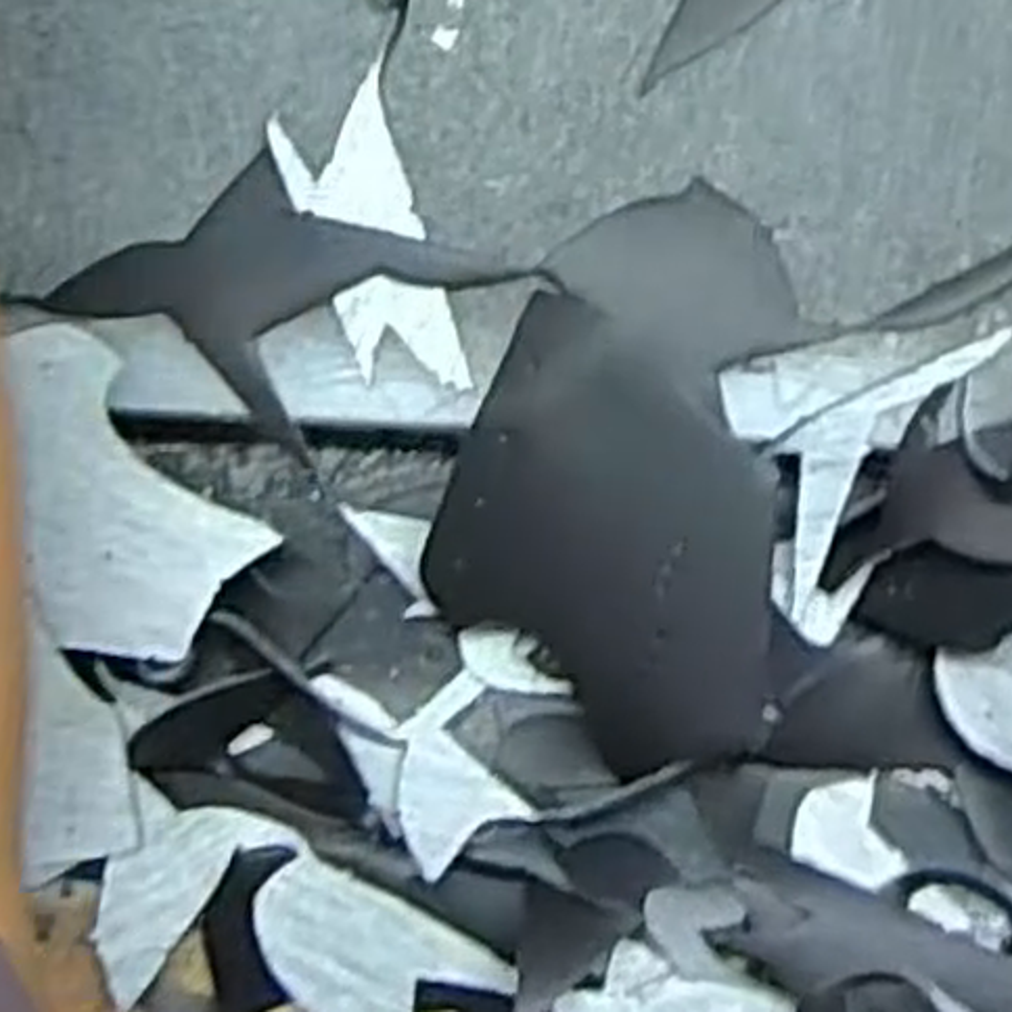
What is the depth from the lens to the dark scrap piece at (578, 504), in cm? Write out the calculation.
Opposite edges: (461, 447), (764, 723)
Actual span parallel to the image plane ≈ 11.8 cm
Span in the image = sqrt((764 - 461)^2 + (723 - 447)^2) = 410 px
Focal length ≈ 1580 px
Depth = focal length * actual span / span in the image = 1580 * 11.8 / 410 = 45.5 cm
